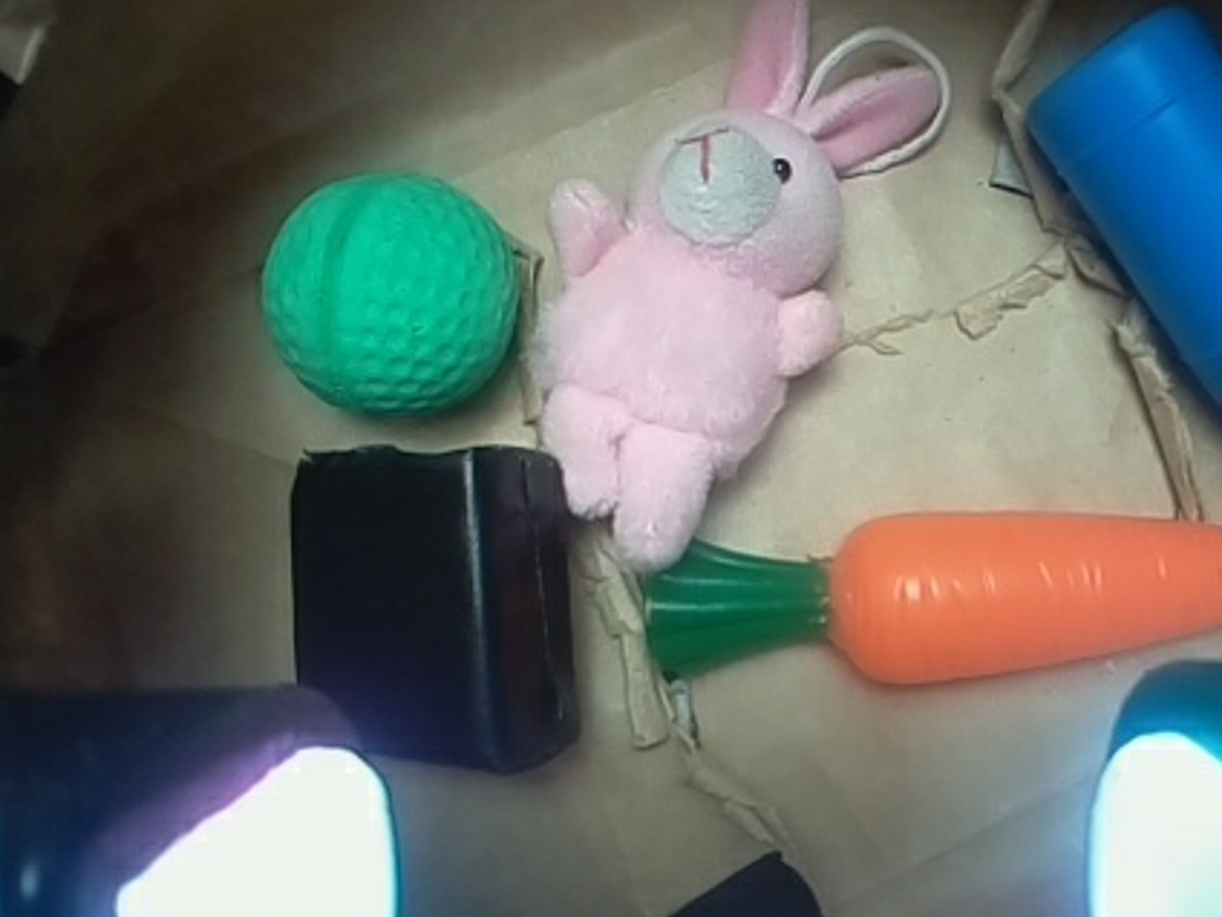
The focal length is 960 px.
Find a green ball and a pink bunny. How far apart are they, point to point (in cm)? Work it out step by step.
Green ball: at (393, 275), depth ≈ 14.6 cm
Pink bunny: at (675, 338), depth ≈ 15.5 cm
Offset across the image ≈ 4.4 cm
Depth offset = 15.5 - 14.6 = 0.9 cm
Total distance = sqrt(offset across the image^2 + depth offset^2) = sqrt(4.4^2 + 0.9^2) = 4.5 cm
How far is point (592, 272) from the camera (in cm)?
16.0
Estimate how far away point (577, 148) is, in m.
0.183
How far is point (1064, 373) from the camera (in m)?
0.183
